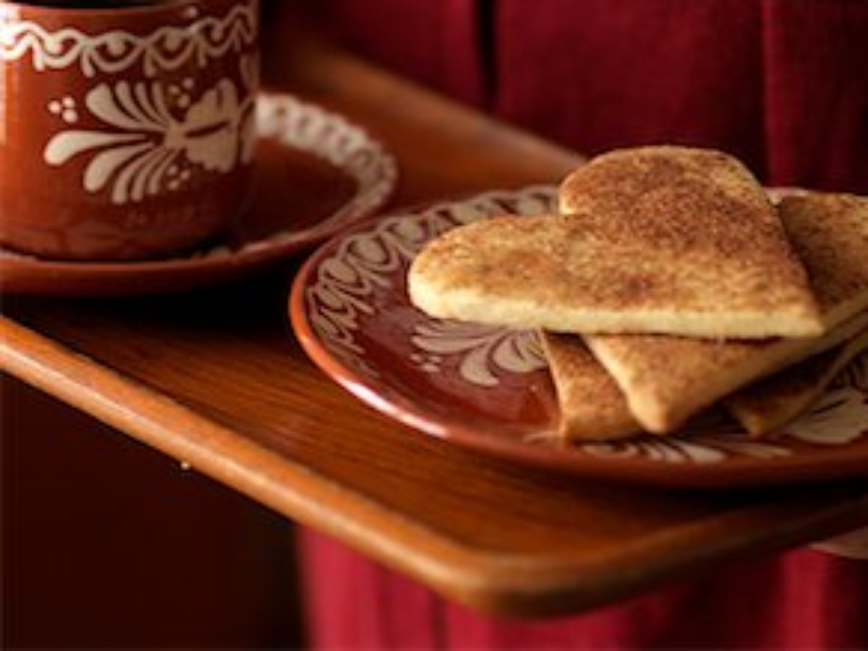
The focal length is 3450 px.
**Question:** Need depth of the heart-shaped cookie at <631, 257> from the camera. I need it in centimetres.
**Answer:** 79.3 cm.

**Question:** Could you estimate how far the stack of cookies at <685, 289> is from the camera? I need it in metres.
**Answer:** 0.778 m.

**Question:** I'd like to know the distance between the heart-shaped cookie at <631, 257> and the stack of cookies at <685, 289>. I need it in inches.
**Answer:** 0.8 in.

